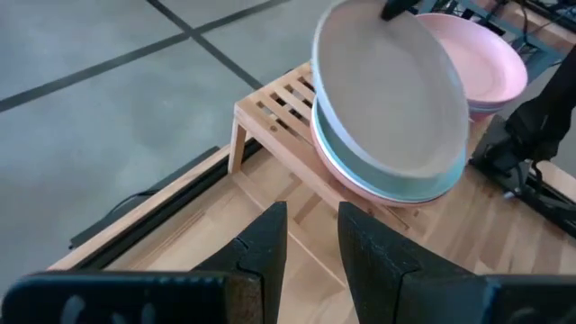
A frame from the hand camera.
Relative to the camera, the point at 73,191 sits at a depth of 1.24m.
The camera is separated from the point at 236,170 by 0.47m.
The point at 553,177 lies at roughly 0.66m from the camera.
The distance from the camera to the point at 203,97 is 1.71m.
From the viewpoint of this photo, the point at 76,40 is 1.73m away.
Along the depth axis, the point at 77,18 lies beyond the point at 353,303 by 1.42m.
